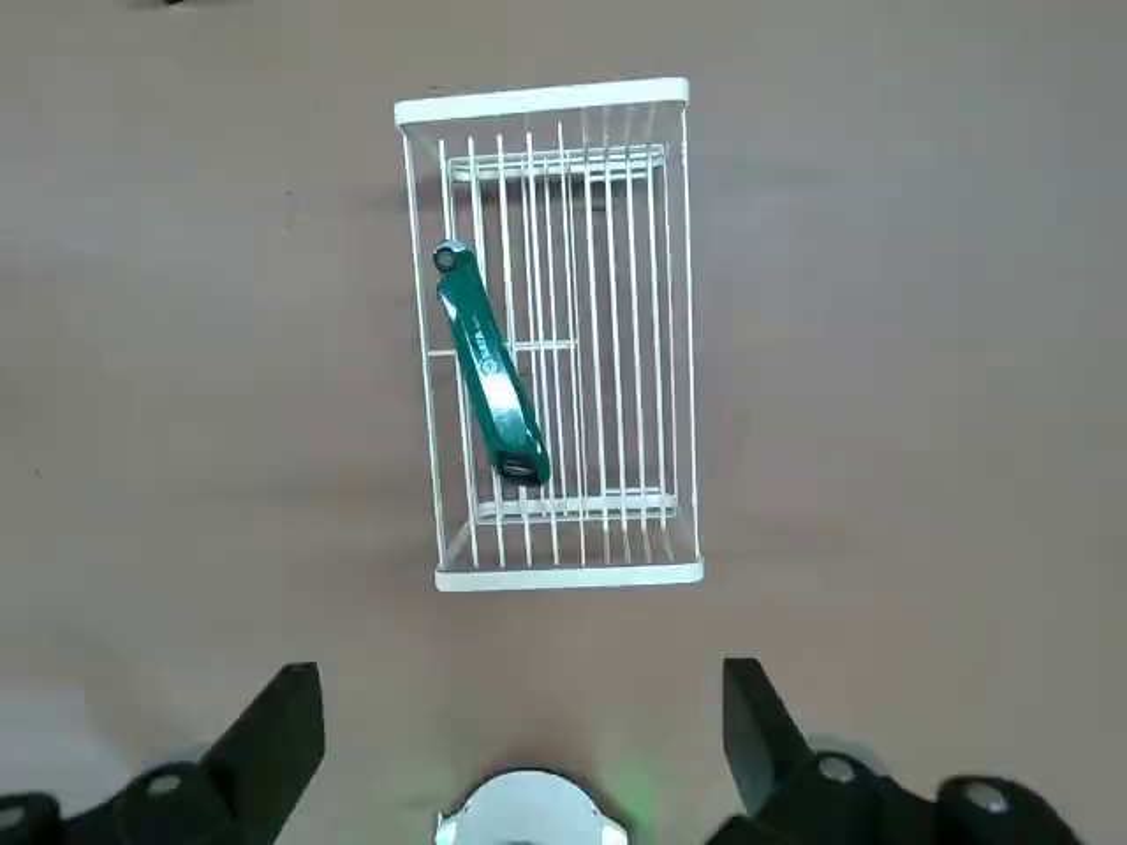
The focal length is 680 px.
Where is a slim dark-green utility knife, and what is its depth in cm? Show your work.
Position in the image: (502, 409)
Edge pixels: (444, 241), (528, 484)
Apparent span = √((528 − 444)² + (484 − 241)²) = 257 px
True span ≈ 16.6 cm
Distance from the camera = focal length × true span ÷ apparent span = 680 × 16.6 ÷ 257 = 43.9 cm
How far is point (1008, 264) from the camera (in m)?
0.570
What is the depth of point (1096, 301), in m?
0.571
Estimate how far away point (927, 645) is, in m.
0.623
